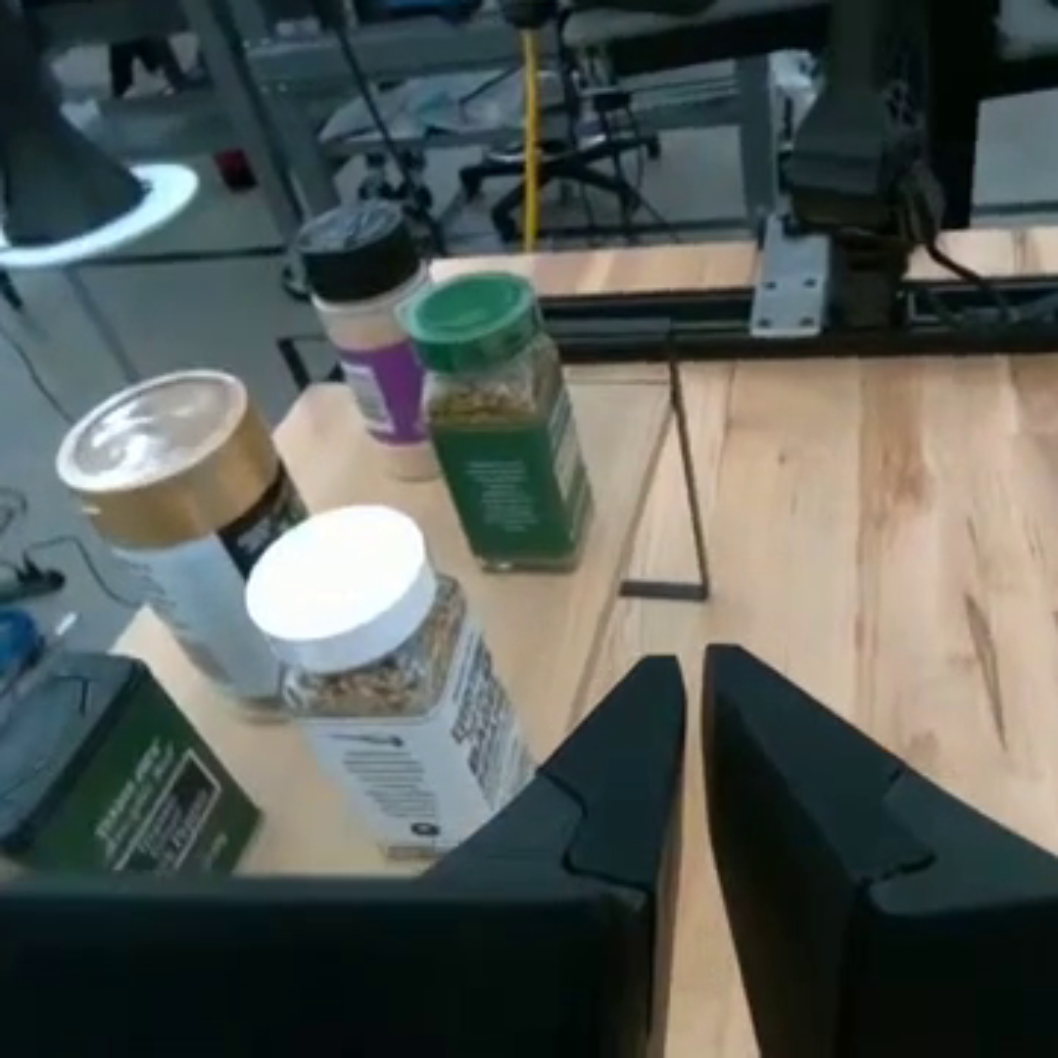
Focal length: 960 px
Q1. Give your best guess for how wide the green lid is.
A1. Approximately 4.2cm.

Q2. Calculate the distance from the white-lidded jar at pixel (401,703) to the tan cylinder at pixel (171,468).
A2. 10.0cm

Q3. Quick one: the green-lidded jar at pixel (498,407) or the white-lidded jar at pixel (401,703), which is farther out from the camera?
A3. The more distant is the green-lidded jar.

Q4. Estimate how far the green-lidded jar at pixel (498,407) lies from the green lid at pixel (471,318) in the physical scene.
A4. The distance is about 3.0cm.

